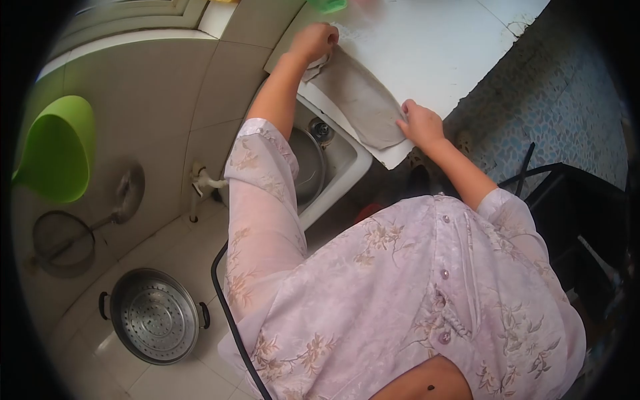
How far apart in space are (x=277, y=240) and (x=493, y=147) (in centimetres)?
124.5

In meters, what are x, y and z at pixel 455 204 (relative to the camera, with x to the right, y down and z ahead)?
(0.180, -0.005, 0.241)

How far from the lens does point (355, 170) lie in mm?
537

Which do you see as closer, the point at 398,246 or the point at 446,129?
the point at 398,246

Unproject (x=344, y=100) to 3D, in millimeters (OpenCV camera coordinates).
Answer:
(46, -250, 431)

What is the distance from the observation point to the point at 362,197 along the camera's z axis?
1417 millimetres

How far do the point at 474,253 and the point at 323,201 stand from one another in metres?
0.483

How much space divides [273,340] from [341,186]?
48.2 cm

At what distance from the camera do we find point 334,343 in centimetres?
13.8

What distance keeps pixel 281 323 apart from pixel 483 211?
12.38 inches

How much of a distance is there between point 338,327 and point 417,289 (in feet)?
0.271

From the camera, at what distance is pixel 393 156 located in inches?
17.83

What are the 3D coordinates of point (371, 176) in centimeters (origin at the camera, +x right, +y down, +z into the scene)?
(30.2, -20.7, 130.3)

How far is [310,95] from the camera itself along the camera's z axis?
1.491ft

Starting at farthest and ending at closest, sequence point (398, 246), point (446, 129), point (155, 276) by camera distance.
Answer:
point (446, 129), point (155, 276), point (398, 246)

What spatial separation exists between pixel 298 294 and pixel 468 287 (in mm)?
158

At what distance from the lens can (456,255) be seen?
0.638ft

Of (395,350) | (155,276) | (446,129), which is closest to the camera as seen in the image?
(395,350)

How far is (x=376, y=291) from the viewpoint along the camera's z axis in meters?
0.190

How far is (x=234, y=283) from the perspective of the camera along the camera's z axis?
0.558 ft

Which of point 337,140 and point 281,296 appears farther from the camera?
point 337,140

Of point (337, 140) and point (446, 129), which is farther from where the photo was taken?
point (446, 129)

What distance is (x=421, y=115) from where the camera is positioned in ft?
1.077
